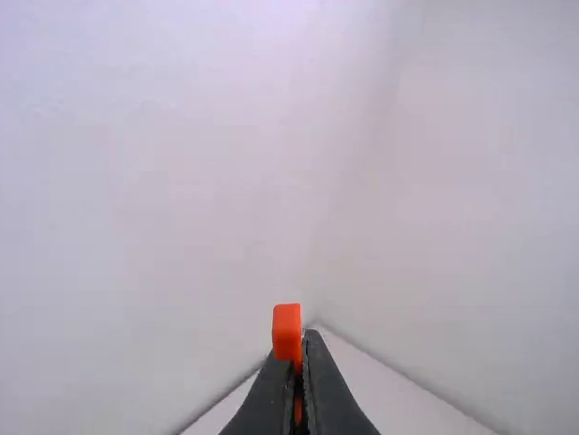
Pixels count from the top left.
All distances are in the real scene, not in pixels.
distance from pixel (x=297, y=231) to pixel (x=22, y=115): 0.549 m
dist pixel (x=257, y=190) to pixel (x=484, y=282): 0.612 m
viewer distance to pixel (x=7, y=332): 0.323 m
